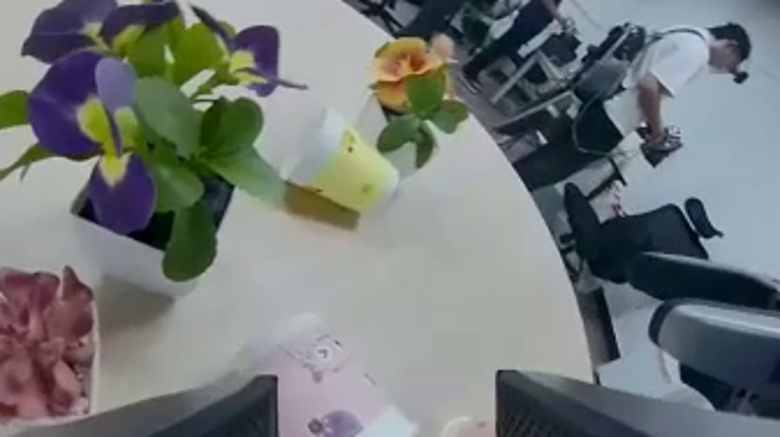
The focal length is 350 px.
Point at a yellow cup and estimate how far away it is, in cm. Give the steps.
Position in the image: (339, 165)
Edges: (332, 199), (365, 140)
Size in pixels = sqrt((365 - 332)^2 + (199 - 140)^2) = 68 px
Physical size: about 5.4 cm
Depth = focal length * physical size / size in pixels = 350 * 5.4 / 68 = 27.8 cm
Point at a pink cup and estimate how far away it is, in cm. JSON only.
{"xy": [343, 428], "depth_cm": 14.1}
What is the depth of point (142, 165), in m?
0.094
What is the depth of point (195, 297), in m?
0.195
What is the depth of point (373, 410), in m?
0.152
